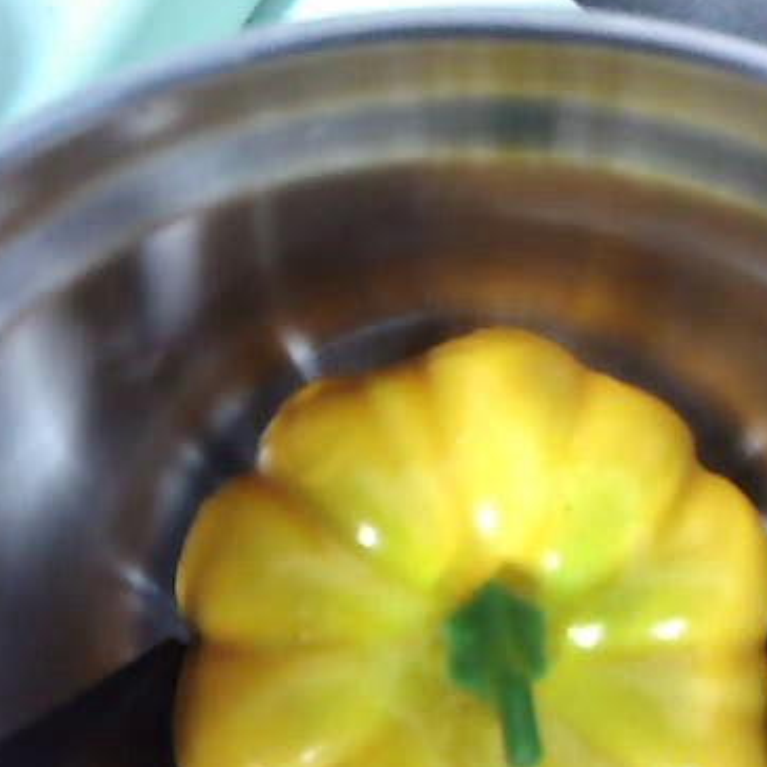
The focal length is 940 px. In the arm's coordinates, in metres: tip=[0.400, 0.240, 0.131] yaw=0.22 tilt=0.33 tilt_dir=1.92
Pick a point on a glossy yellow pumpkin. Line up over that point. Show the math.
Glossy yellow pumpkin: pixel (482, 629)
Spot straight below the gripper: (480, 667)
Error right in the picture: about 0.001 m
Error up in the picture: about 0.011 m
Picture right, in the arm's axes = (cos(yaw), sin(yaw)) = (cos(0.22), sin(0.22)) = (0.976, 0.218)
Picture up, in the arm's axes = (-sin(yaw), cos(yaw)) = (-0.218, 0.976)
Move = error right * picture right + error up * picture up = 0.001 * (0.976, 0.218) + 0.011 * (-0.218, 0.976) = (-0.001, 0.011) m
New position = tip + move = (0.400, 0.240) + (-0.001, 0.011) = (0.399, 0.251) m
Distance to move = sqrt((-0.001)^2 + 0.011^2) = 0.011 m
Lined up to begin with (within 0.02 m)? 0.011 < 0.02, so yes
